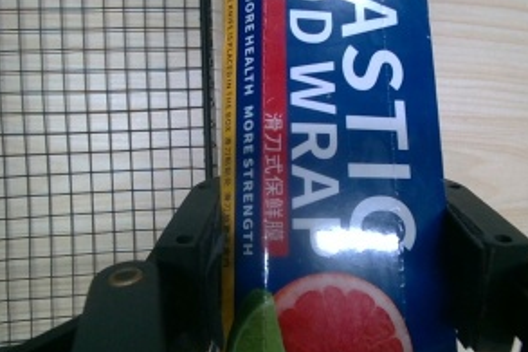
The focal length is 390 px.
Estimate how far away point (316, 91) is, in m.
0.089
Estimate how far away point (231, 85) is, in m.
0.091
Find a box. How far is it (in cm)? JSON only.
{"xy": [341, 331], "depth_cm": 7.8}
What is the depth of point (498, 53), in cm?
28.1
